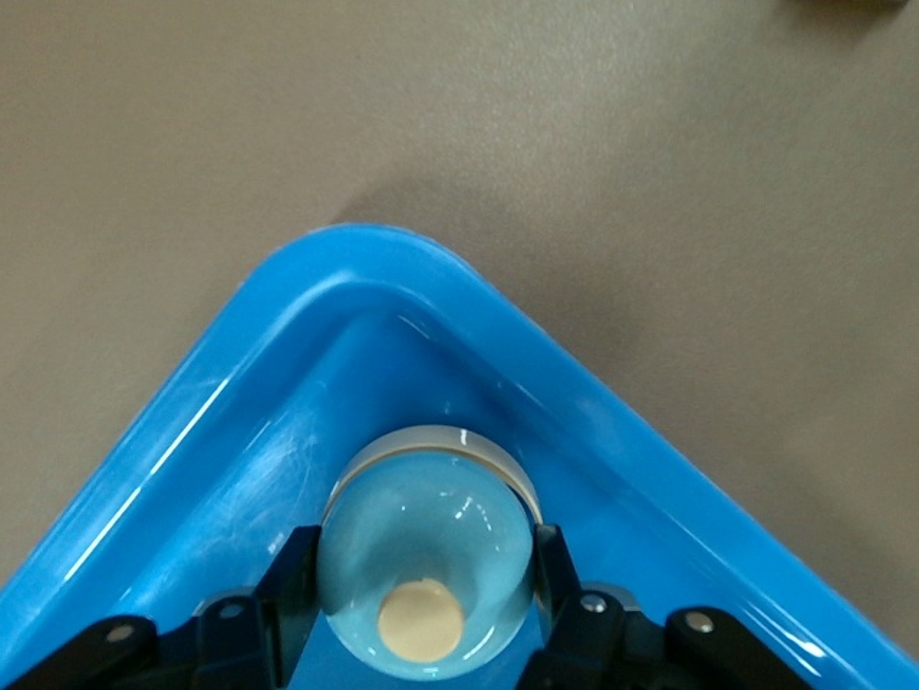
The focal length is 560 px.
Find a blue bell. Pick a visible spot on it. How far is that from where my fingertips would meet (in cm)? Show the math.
Where the fingertips would meet: pixel (426, 549), depth ≈ 16.4 cm
Blue bell: pixel (424, 568), depth ≈ 12.8 cm
Forward = object depth − fingertip depth = 12.8 − 16.4 = -3.6 cm
Right of the fingertips ≈ 0.2 cm
Down from the fingertips ≈ -0.9 cm
Total distance = √(forward² + right² + down²) = √((-3.6)² + 0.2² + (-0.9)²) = 3.7 cm
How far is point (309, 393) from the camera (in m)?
0.16
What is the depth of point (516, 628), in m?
0.14
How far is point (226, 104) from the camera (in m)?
0.15
